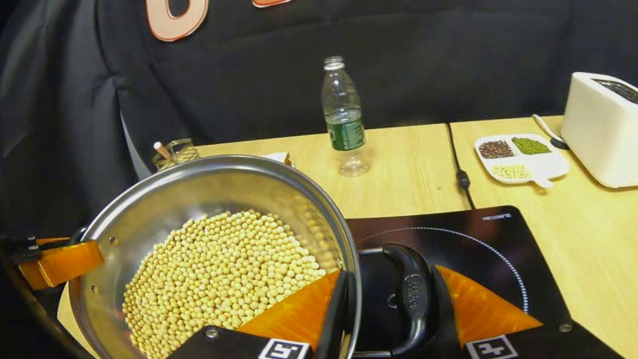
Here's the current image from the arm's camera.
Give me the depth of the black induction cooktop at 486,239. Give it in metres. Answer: Maybe 0.240 metres.
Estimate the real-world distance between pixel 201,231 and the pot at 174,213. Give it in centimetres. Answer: Just about 4.5 centimetres.
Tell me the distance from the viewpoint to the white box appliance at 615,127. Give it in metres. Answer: 0.209 metres or so.
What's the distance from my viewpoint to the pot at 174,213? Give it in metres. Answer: It's 0.282 metres away.
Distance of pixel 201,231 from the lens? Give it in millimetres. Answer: Its depth is about 270 millimetres.
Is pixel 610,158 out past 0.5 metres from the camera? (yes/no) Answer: no
